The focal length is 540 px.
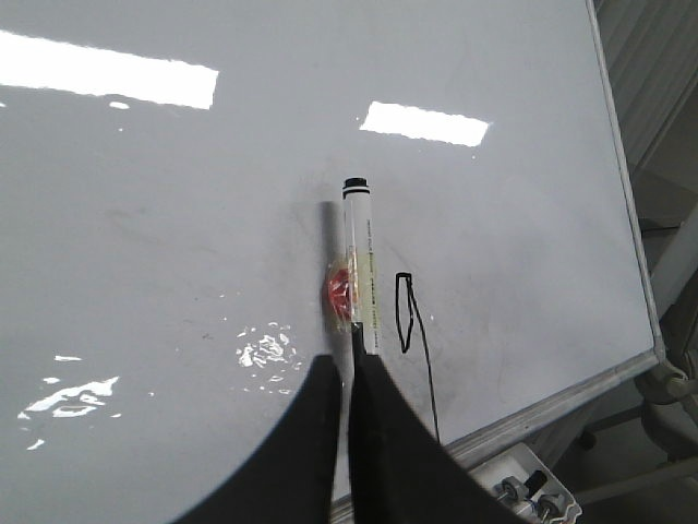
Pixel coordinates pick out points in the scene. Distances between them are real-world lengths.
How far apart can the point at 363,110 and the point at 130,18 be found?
0.15 m

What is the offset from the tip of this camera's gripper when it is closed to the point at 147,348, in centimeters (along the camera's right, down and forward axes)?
(-8.8, 1.5, 12.2)

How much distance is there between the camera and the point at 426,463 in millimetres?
74

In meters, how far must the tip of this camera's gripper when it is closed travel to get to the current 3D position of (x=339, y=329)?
0.20

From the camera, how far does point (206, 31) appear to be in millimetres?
286

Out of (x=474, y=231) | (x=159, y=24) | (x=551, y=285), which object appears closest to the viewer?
(x=159, y=24)

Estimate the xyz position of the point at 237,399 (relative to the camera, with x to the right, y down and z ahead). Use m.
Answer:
(-0.055, 0.077, 0.263)

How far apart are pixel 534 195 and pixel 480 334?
0.16 meters

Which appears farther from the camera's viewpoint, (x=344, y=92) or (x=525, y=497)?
(x=525, y=497)

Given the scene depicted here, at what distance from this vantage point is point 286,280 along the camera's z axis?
294mm

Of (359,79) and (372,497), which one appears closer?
(372,497)

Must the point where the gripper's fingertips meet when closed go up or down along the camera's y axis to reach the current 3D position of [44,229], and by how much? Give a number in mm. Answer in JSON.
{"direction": "up", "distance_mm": 37}

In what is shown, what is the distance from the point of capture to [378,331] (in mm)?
326

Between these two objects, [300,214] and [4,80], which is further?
[300,214]

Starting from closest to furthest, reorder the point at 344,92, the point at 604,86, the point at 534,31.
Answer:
the point at 344,92 → the point at 534,31 → the point at 604,86

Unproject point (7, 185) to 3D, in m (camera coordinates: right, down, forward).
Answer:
(-0.134, -0.022, 0.212)

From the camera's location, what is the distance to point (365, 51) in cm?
37.1

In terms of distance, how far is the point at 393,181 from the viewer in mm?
369

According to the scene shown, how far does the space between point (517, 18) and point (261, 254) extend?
1.296 feet

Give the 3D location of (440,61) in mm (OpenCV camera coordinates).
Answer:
(72, -142, 430)

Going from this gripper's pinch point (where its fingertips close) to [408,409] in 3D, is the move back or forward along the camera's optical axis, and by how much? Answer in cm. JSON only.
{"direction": "back", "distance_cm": 2.7}

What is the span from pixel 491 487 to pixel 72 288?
0.52 meters

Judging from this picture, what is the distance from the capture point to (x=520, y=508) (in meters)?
0.57

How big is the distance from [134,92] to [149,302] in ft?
0.32

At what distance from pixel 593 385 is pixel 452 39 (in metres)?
0.34

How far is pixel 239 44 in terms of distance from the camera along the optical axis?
0.980 feet

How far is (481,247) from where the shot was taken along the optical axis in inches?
16.86
